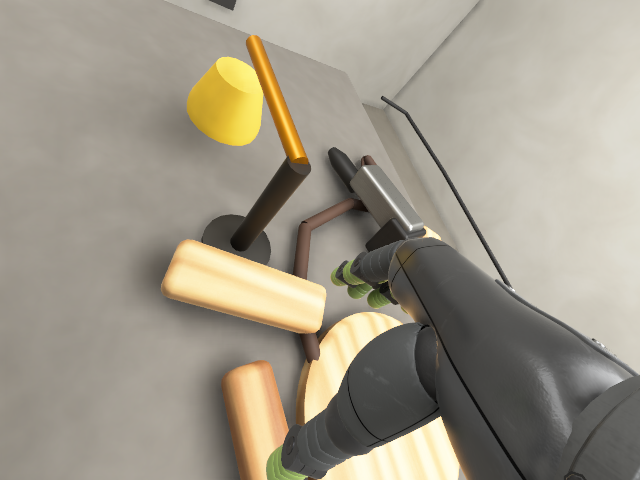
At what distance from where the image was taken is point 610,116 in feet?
5.461

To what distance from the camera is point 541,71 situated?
189.6 cm

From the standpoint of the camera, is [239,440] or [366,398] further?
[239,440]

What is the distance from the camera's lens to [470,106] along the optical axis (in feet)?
7.373

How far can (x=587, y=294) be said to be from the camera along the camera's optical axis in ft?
5.856

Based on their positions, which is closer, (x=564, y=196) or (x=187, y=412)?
(x=187, y=412)

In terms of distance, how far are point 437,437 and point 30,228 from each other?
571 millimetres

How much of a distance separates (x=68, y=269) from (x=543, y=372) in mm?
400

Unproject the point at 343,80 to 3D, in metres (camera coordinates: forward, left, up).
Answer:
(0.887, -0.070, 0.472)

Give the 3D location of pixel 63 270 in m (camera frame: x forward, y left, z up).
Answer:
(0.312, 0.267, -0.032)

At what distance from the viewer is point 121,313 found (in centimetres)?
32.1

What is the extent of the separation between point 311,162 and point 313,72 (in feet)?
1.139

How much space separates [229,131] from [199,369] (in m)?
0.302

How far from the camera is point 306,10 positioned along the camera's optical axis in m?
1.813

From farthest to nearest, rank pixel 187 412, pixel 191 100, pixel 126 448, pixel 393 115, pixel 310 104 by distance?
pixel 393 115
pixel 310 104
pixel 191 100
pixel 187 412
pixel 126 448

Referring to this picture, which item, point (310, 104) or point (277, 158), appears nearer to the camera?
point (277, 158)

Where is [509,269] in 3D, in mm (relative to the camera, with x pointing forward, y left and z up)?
(2105, -1331, -207)

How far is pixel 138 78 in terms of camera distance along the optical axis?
481mm

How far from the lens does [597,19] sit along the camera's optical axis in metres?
1.683

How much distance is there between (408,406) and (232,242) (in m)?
0.358

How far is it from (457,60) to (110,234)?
107.02 inches

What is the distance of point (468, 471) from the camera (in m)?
0.070

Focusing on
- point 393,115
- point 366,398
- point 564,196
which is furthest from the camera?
point 393,115
